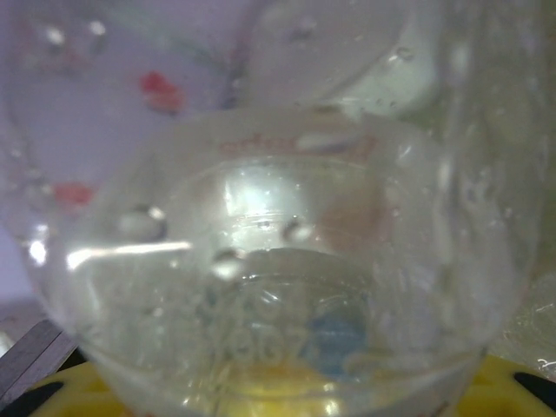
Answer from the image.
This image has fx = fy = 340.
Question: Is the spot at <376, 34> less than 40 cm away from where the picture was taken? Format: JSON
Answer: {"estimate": true}

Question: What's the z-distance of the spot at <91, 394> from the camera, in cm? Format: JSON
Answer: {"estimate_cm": 6.0}

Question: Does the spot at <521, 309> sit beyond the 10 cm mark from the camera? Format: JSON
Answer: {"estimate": true}

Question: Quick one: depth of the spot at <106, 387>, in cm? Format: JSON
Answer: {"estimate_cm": 6.5}

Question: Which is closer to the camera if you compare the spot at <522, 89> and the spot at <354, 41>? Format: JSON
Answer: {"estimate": "spot at <522, 89>"}

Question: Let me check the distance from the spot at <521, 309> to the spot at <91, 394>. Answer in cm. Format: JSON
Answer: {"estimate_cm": 29.8}

